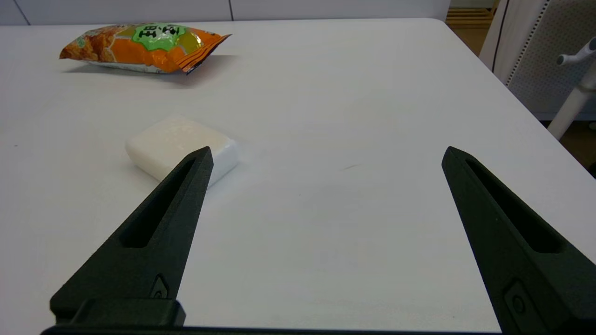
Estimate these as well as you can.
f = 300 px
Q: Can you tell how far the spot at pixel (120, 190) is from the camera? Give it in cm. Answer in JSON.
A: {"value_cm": 28.5}
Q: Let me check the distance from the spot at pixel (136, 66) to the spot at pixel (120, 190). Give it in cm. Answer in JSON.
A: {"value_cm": 20.6}
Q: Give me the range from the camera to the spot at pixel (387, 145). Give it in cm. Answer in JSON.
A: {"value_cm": 32.2}
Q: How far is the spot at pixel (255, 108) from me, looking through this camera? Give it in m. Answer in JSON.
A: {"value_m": 0.370}
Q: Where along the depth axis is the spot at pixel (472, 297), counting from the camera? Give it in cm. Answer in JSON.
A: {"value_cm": 21.9}
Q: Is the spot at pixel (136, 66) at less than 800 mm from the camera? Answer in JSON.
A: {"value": true}
